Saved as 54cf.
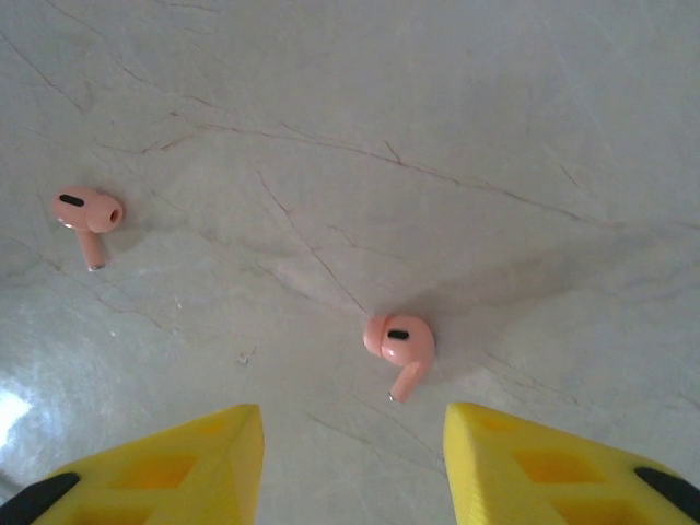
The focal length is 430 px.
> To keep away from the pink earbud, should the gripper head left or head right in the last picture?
right
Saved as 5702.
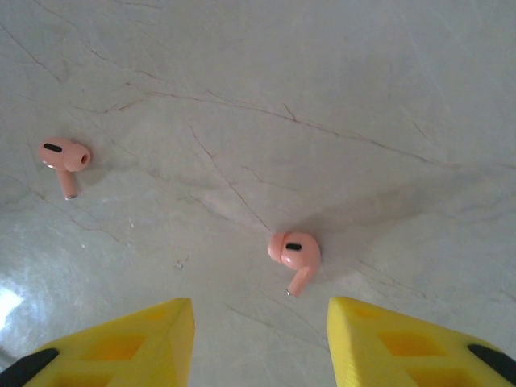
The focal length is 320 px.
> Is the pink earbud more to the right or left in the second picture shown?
left
